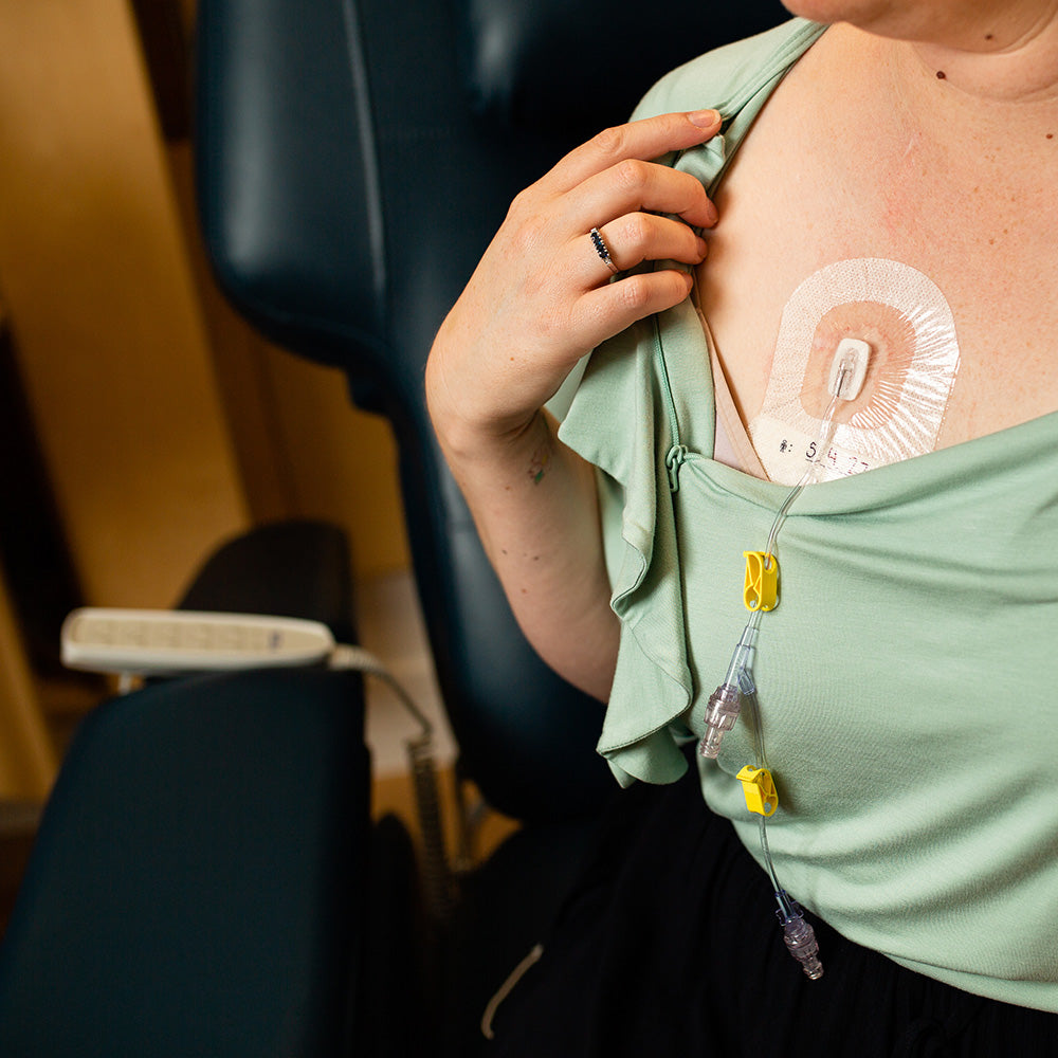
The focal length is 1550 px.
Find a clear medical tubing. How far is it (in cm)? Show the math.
Pixel: (745, 691)
Endpoints: (804, 970), (838, 361)
Apparent size = √((838 − 804)² + (970 − 361)²) = 610 px
Real size ≈ 23.3 cm
Depth = focal length × real size ÷ apparent size = 1550 × 23.3 ÷ 610 = 59.2 cm
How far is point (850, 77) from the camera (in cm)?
59.0
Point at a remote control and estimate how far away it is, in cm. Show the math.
Pixel: (186, 641)
Endpoints: (64, 641), (332, 641)
Apparent size = 332 − 64 = 268 px
Real size ≈ 13.3 cm
Depth = focal length × real size ÷ apparent size = 1550 × 13.3 ÷ 268 = 76.9 cm
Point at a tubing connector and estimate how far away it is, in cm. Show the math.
Pixel: (800, 938)
Endpoints: (782, 894), (817, 980)
Apparent size = √((817 − 782)² + (980 − 894)²) = 93 px
Real size ≈ 3.8 cm
Depth = focal length × real size ÷ apparent size = 1550 × 3.8 ÷ 93 = 63.3 cm
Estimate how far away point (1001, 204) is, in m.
0.557
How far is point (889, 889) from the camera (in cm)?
60.5
